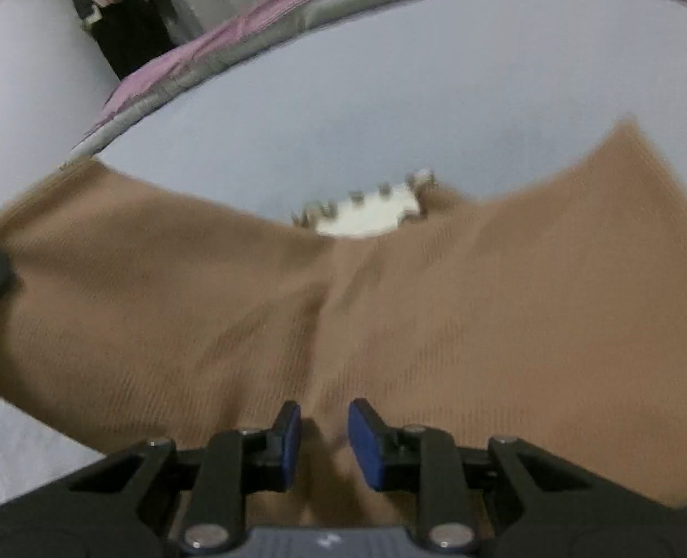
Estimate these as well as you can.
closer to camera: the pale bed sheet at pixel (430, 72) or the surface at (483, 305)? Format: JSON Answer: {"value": "surface at (483, 305)"}
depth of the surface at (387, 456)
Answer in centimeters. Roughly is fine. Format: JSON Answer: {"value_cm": 9}
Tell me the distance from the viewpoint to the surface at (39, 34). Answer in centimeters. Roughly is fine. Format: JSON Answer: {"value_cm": 152}
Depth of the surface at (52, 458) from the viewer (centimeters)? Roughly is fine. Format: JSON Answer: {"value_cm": 26}
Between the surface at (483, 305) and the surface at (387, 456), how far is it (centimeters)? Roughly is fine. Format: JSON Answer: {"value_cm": 9}
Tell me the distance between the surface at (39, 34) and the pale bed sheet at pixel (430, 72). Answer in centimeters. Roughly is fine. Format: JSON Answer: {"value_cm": 238}
